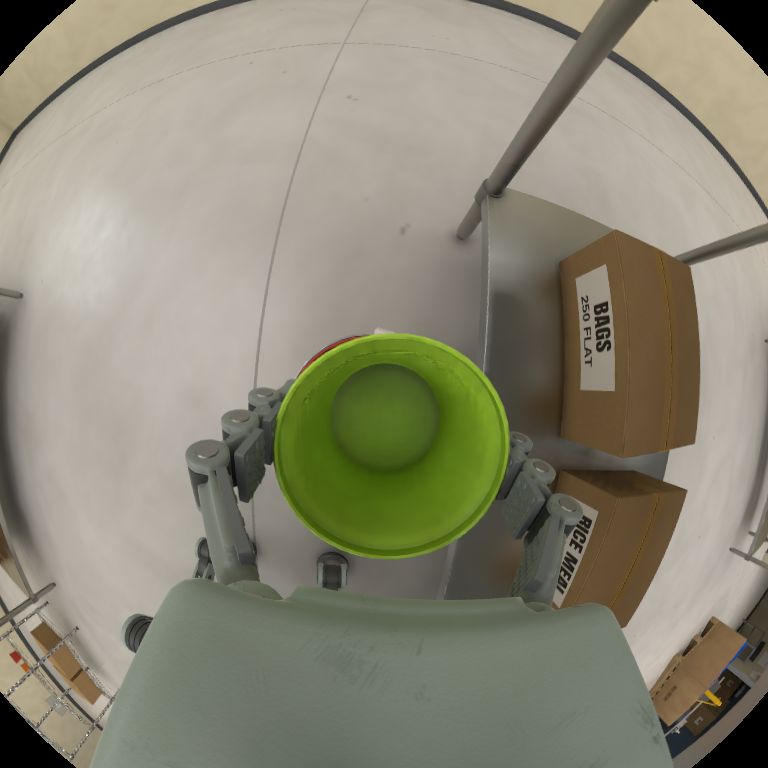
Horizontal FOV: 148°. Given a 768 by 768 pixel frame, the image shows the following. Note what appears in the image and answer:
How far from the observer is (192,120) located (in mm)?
678

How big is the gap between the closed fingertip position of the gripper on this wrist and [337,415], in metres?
0.062

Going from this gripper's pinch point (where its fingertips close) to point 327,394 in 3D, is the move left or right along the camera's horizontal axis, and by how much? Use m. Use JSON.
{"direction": "left", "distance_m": 0.037}

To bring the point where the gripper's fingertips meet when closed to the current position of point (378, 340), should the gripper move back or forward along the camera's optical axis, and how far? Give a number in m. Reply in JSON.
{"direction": "back", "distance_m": 0.033}

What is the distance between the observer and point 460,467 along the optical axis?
150 mm

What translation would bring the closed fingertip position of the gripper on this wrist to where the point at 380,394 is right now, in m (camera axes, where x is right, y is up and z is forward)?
(-0.006, 0.013, 0.051)

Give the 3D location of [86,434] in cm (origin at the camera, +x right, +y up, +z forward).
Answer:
(-111.2, -18.9, 69.7)

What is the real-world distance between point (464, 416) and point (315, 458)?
8.3 centimetres

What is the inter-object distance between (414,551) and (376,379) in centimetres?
11.3

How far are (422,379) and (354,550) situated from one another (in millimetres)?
119

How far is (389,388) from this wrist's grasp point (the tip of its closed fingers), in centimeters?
5.3

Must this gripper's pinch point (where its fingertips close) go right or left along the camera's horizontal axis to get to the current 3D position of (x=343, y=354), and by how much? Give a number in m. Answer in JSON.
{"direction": "left", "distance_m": 0.020}

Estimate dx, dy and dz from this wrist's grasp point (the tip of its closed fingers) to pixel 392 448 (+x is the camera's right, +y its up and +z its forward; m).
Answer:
(0.002, -0.025, 0.054)

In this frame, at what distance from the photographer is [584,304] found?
0.435 m

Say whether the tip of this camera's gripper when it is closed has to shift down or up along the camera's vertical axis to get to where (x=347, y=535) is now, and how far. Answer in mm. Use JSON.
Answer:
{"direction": "down", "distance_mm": 49}

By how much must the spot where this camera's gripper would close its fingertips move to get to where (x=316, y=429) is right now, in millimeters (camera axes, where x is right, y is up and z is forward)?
(-42, -6, 15)

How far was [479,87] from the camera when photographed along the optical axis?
730 millimetres

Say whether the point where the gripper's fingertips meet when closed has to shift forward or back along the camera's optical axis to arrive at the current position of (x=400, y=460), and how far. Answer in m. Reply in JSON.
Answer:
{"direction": "forward", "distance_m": 0.054}

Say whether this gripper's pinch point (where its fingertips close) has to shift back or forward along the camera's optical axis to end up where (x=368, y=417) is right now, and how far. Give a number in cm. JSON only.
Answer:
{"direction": "forward", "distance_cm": 5.1}

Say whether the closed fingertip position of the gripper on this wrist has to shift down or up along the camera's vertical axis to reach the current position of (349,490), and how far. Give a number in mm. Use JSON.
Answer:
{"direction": "down", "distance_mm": 41}
